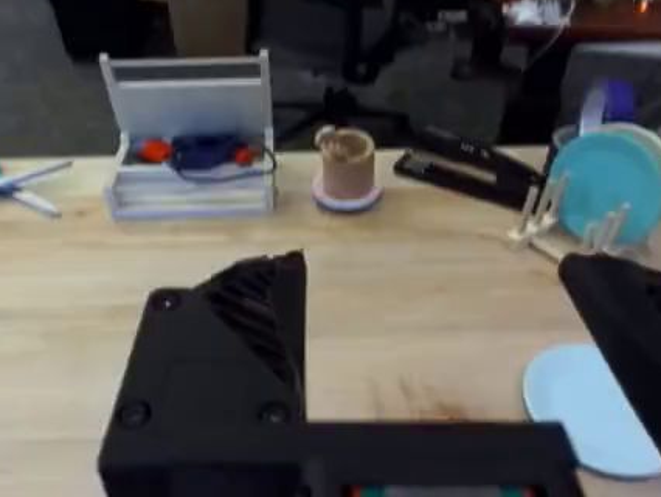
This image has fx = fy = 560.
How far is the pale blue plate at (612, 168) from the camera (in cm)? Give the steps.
Actual span: about 10.9 cm
Opposite edges: (598, 133), (623, 243)
Span in pixels = sqrt((623 - 598)^2 + (243 - 133)^2) = 113 px
Distance = focal length * actual span / span in pixels = 560 * 10.9 / 113 = 54.0 cm
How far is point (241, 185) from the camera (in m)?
0.64
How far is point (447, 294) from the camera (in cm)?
53.7
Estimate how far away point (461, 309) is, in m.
0.52
